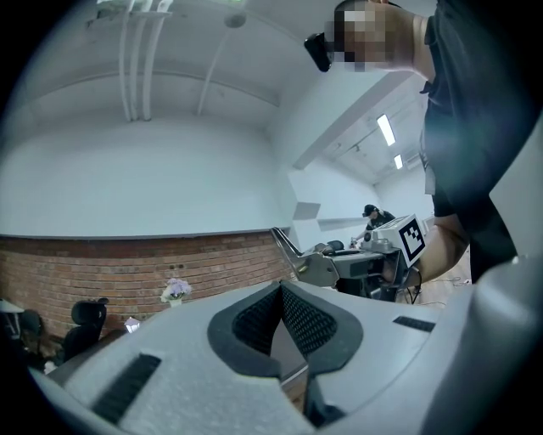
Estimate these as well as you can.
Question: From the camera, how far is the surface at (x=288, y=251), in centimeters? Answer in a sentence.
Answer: From the lens, the surface at (x=288, y=251) is about 19.6 cm away.

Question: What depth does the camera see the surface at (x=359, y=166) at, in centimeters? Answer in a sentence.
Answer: The distance between the lens and the surface at (x=359, y=166) is 327.4 cm.

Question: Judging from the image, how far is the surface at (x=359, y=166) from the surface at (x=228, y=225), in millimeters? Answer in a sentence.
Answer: The 3D distance between the surface at (x=359, y=166) and the surface at (x=228, y=225) comes to 4016 mm.

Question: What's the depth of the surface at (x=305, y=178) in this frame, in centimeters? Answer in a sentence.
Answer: Along the camera's viewing axis, the surface at (x=305, y=178) is 150.8 cm out.

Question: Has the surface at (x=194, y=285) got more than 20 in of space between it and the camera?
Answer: Yes.

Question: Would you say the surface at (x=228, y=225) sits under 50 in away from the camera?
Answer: Yes.

